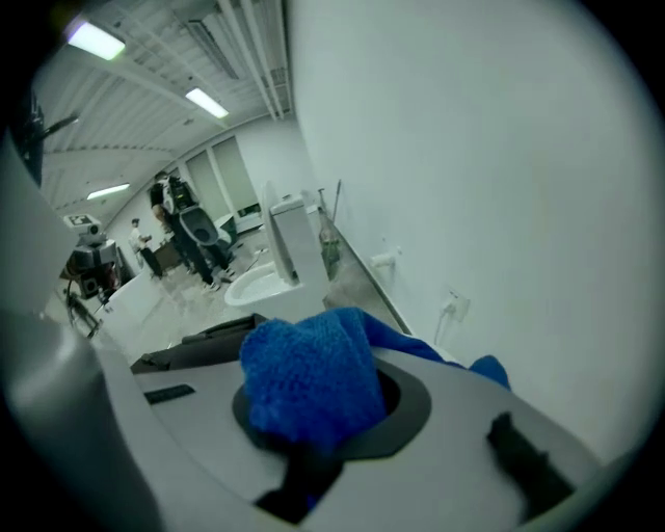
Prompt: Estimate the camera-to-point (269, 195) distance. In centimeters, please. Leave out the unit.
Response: 52.8

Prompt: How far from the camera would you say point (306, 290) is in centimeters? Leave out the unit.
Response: 68.0

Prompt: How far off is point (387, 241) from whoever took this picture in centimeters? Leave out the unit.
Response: 66.8

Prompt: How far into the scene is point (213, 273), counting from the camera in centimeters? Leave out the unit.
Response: 174.8

